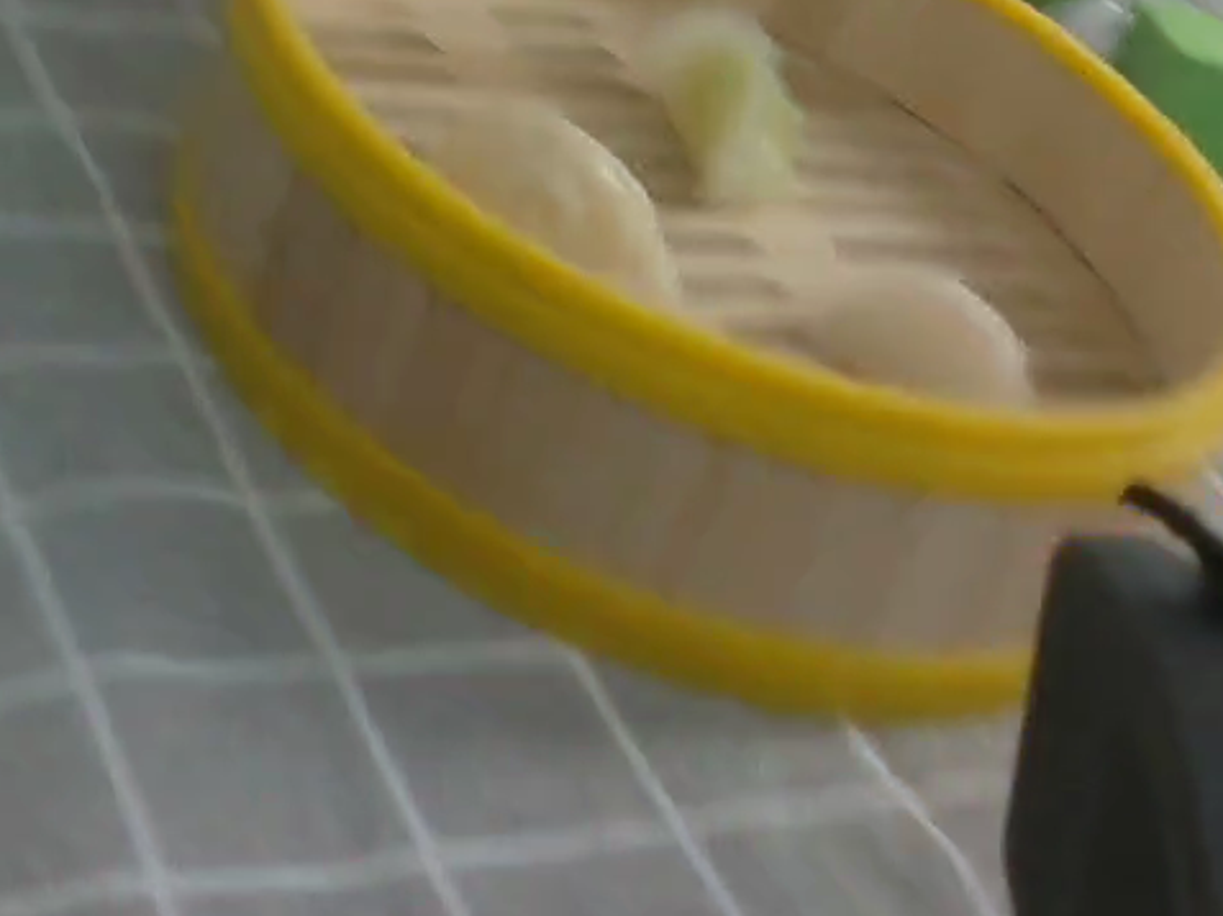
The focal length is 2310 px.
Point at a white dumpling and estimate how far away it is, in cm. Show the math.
Location: (516, 155)
Endpoints: (457, 116), (675, 269)
Span in the image = √((675 - 457)² + (269 - 116)²) = 266 px
Physical span ≈ 5.6 cm
Depth = focal length · physical span / span in the image = 2310 · 5.6 / 266 = 48.6 cm
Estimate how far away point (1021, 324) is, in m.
0.511
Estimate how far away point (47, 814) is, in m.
0.353
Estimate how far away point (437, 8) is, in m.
0.563
